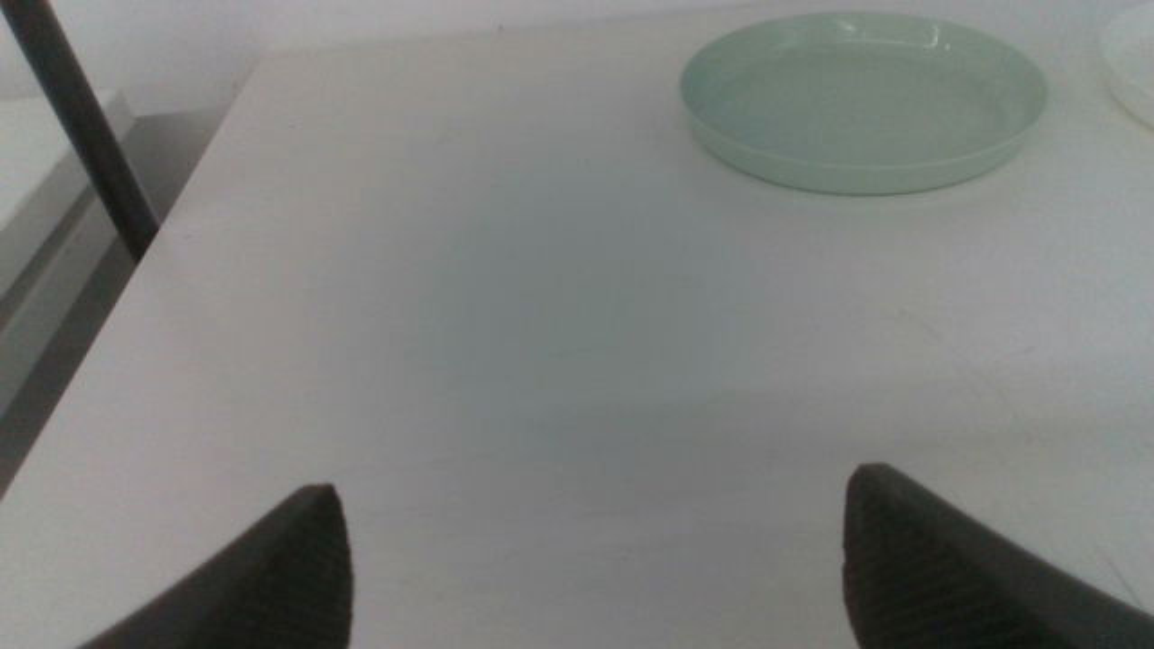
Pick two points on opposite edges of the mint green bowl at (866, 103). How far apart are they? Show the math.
Physical size ~ 18.0 cm
Edges: (684, 103), (1044, 103)
Apparent size = 1044 - 684 = 360 px
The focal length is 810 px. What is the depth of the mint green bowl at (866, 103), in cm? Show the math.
Distance = focal length * physical size / apparent size = 810 * 18.0 / 360 = 40.5 cm
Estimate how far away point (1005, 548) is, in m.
0.090
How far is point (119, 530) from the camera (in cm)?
27.0
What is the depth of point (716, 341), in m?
0.314
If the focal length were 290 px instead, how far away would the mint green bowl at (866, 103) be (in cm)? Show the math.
Distance = focal length * physical size / apparent size = 290 * 18.0 / 360 = 14.5 cm
